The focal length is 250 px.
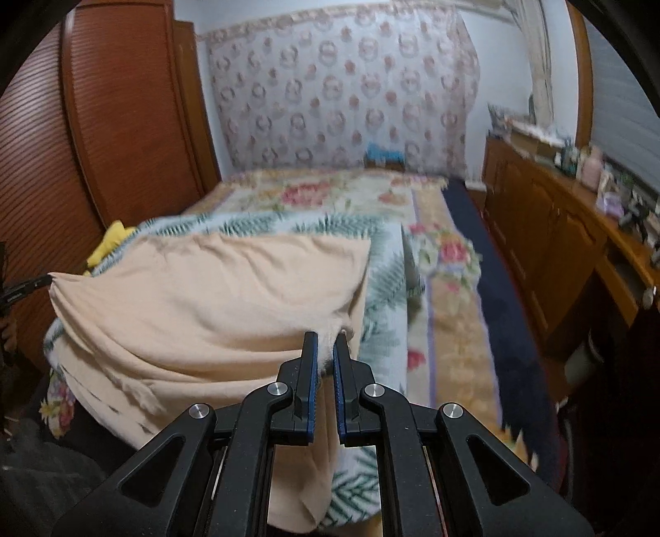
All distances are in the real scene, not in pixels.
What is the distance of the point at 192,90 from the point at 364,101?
147.3 centimetres

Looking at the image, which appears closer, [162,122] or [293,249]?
[293,249]

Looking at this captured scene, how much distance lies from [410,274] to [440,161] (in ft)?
5.94

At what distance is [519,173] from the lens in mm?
1177

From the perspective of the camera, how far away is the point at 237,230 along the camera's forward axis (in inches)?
19.01

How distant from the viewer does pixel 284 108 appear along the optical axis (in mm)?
1844

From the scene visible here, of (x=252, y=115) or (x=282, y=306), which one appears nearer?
(x=282, y=306)

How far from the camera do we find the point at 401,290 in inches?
12.84

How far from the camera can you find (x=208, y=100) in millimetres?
1814

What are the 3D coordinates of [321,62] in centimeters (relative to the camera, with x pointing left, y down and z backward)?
(1.5, -171.2, -152.5)

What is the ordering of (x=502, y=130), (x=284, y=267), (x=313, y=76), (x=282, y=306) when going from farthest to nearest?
(x=313, y=76), (x=502, y=130), (x=284, y=267), (x=282, y=306)

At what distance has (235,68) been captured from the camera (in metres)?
1.61

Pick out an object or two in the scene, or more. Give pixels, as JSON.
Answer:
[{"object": "peach cloth", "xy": [198, 298]}]

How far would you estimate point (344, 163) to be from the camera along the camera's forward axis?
2.08m

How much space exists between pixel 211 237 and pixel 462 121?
82.00 inches

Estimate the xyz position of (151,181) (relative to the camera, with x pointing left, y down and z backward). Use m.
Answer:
(0.884, -0.474, -1.021)

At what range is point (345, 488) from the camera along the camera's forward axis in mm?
155

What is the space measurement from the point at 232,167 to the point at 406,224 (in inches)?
80.46
